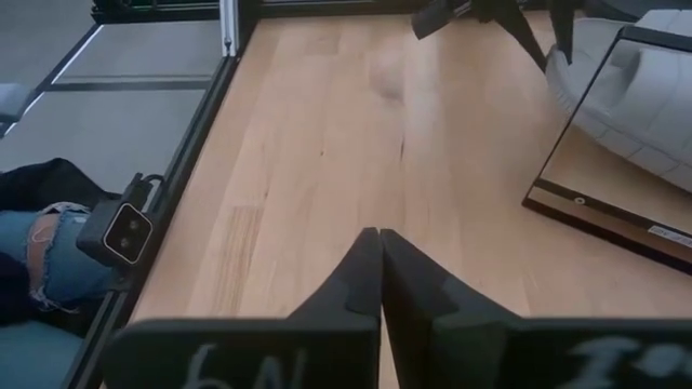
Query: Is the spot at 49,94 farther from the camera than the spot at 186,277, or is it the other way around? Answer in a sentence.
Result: Between the spot at 49,94 and the spot at 186,277, the one lying at greater depth is the spot at 49,94.
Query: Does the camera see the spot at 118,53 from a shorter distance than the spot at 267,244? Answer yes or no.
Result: No
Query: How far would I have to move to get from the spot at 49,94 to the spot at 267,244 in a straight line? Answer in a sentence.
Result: Measured in 3D, the distance from the spot at 49,94 to the spot at 267,244 is 246.9 centimetres.
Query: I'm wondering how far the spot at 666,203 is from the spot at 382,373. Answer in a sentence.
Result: The spot at 382,373 and the spot at 666,203 sit about 25.1 centimetres from each other.
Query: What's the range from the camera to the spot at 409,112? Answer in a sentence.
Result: The z-distance from the camera to the spot at 409,112 is 41.7 centimetres.
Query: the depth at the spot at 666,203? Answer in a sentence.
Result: Looking through the camera, the spot at 666,203 is about 26.5 centimetres away.
